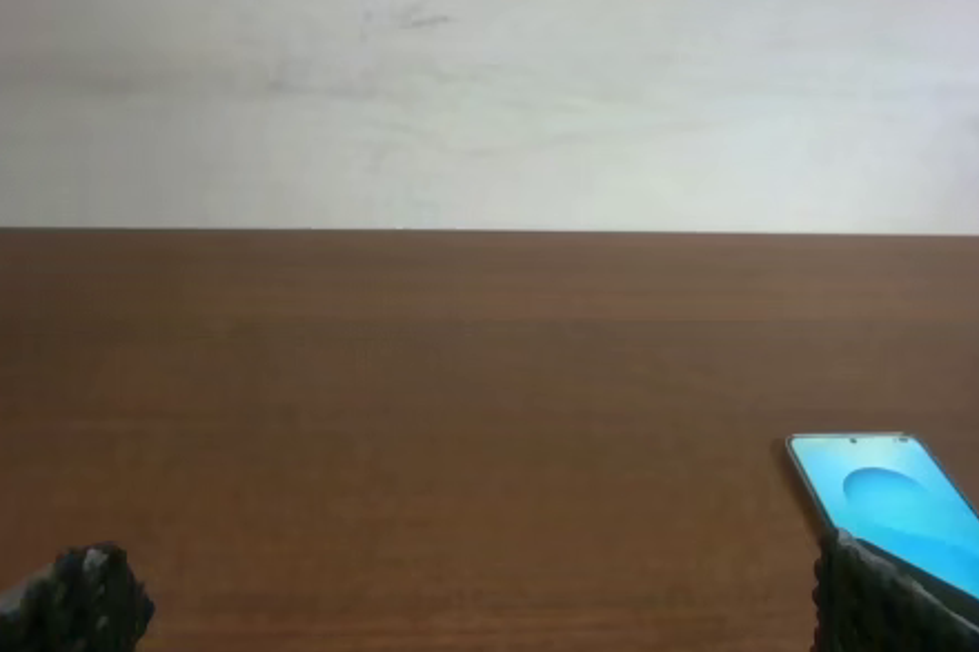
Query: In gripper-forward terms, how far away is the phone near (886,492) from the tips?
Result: The phone near (886,492) is 7.8 in ahead.
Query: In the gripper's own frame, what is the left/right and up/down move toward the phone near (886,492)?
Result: You'd move 7.5 in to the right and 5.9 in down.
